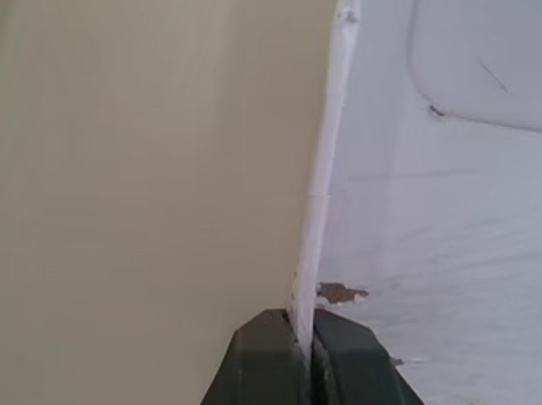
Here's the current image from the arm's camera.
distance the spot at pixel (423, 358) and the spot at pixel (536, 299)
Report lengths in mm. Answer in a sentence.
=> Going straight from the spot at pixel (423, 358) to the spot at pixel (536, 299) covers 23mm.
Give me the range from the camera to the spot at pixel (48, 169). Report lengths in mm. Answer in a sentence.
=> The spot at pixel (48, 169) appears at a camera distance of 109mm.
For this image, determine the depth of the spot at pixel (401, 92). Report lengths in mm. Answer in a sentence.
=> Relative to the camera, the spot at pixel (401, 92) sits at a depth of 111mm.
Find the real distance, not the image one, between the spot at pixel (229, 29) and the spot at pixel (401, 92). Report lengths in mm. Answer in a sentence.
=> The spot at pixel (229, 29) and the spot at pixel (401, 92) sit about 32mm from each other.
Depth reading at the spot at pixel (229, 29)? Report lengths in mm. Answer in a sentence.
=> From the lens, the spot at pixel (229, 29) is about 113mm away.
How far is the spot at pixel (536, 299) from where the picture was taken? Report lengths in mm. Answer in a sentence.
=> Seen from the camera, the spot at pixel (536, 299) lies at a depth of 111mm.
